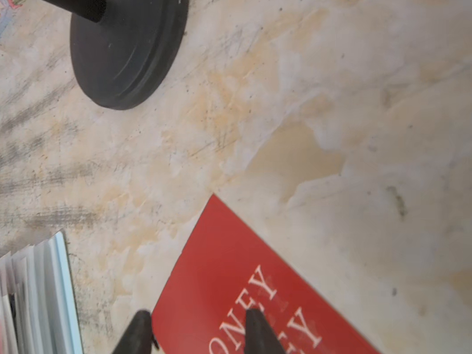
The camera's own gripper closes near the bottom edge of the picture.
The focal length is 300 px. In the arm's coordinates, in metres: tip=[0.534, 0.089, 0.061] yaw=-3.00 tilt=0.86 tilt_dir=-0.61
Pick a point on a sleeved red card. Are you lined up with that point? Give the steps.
Sleeved red card: at (231, 275)
Going straight down, the gripper lands at: (271, 292)
Error right in the image ≈ -0.021 m
Error up in the image ≈ 0.003 m
Image right, in the arm's axes = (cos(yaw), sin(yaw)) = (cos(-3.00), sin(-3.00)) = (-0.990, -0.141)
Image up, in the arm's axes = (-sin(yaw), cos(yaw)) = (0.141, -0.990)
Move = error right × image right + error up × image up = -0.021 × (-0.990, -0.141) + 0.003 × (0.141, -0.990) = (0.021, 0.000) m
New position = tip + move = (0.534, 0.089) + (0.021, 0.000) = (0.555, 0.089) m
Distance to move = √(0.021² + 0.000²) = 0.021 m
Lined up (within 0.02 m)? 0.021 ≥ 0.02, so no
